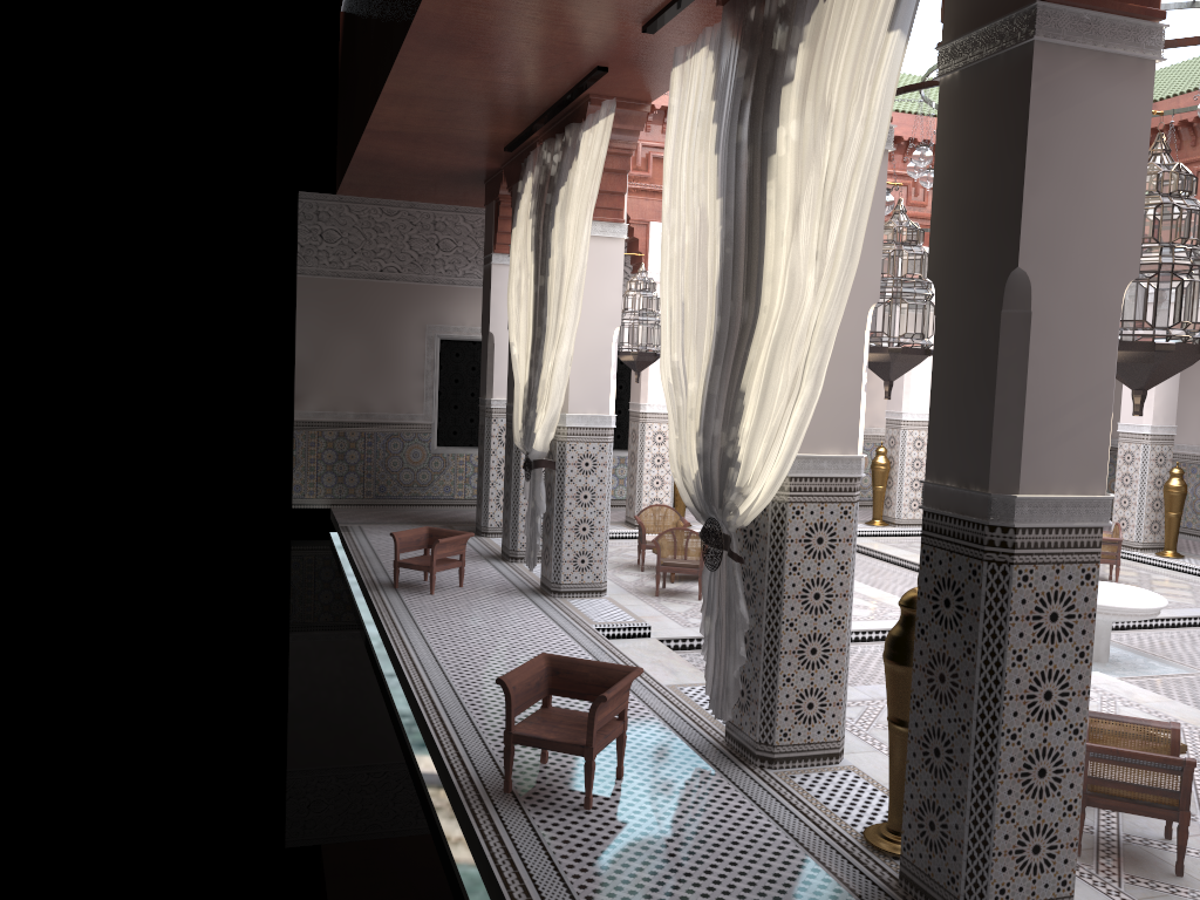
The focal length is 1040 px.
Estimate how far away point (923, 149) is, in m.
4.186
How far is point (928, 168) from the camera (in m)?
4.385
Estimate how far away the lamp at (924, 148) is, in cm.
400.7
